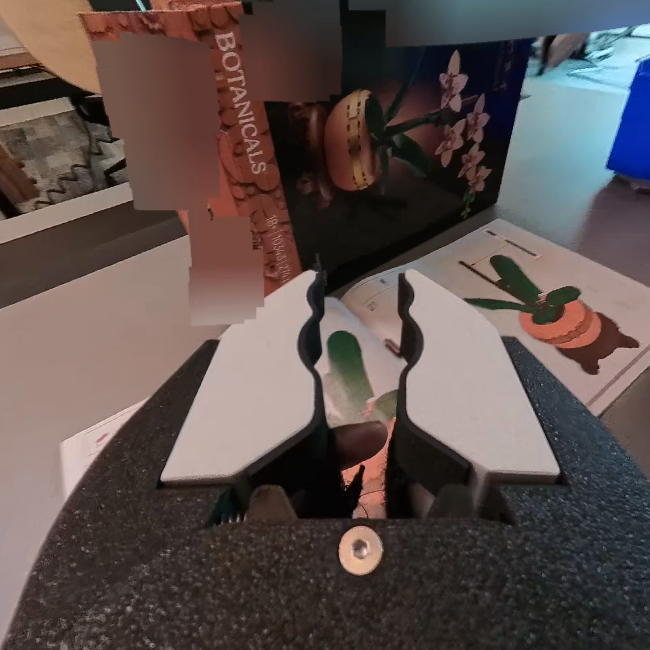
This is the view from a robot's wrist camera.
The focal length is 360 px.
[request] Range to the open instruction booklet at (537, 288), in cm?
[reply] 27.0 cm
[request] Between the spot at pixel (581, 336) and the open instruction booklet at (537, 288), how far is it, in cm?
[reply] 5.3 cm
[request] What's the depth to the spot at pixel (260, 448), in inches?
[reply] 2.8 in
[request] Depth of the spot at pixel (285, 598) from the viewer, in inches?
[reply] 1.9 in
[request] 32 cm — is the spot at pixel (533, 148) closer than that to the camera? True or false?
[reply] False
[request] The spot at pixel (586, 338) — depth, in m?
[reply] 0.232 m
